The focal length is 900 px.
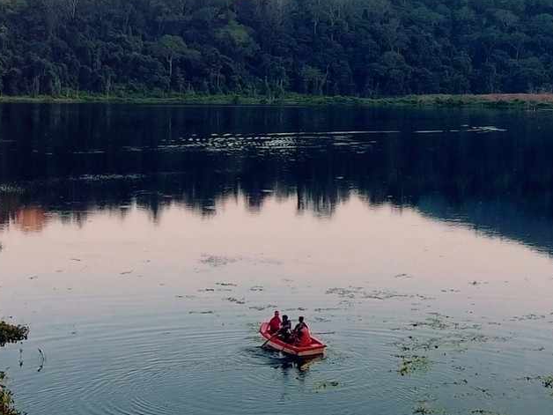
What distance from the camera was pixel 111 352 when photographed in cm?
3087

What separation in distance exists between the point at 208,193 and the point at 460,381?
4554 cm

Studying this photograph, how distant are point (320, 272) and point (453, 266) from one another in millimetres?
7269

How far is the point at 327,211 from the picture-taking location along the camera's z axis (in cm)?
6455

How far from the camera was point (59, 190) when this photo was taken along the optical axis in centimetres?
7160

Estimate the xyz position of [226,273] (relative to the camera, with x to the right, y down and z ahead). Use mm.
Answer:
(-2394, 3100, 43971)

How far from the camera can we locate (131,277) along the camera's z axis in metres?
42.6

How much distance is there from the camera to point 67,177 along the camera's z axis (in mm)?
80151

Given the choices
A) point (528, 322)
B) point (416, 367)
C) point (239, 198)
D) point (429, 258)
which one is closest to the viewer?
point (416, 367)

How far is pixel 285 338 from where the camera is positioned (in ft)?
98.8

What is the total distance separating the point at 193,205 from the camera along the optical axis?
65846mm

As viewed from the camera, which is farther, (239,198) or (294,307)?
(239,198)

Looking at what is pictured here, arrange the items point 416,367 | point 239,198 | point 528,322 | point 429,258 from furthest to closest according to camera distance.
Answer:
1. point 239,198
2. point 429,258
3. point 528,322
4. point 416,367

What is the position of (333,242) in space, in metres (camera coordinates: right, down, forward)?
(3.32, 1.98, 53.29)

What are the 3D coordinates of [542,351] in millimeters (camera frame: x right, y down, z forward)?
(9406, 5005, 32468)

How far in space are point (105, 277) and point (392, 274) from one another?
45.5 feet

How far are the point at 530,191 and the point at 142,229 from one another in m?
37.1

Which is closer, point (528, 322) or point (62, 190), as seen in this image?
point (528, 322)

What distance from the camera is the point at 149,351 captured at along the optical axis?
1218 inches

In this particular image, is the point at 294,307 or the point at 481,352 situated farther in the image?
the point at 294,307

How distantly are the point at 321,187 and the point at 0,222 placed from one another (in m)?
29.4

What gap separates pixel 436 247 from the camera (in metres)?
52.7

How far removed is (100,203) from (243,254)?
64.0ft
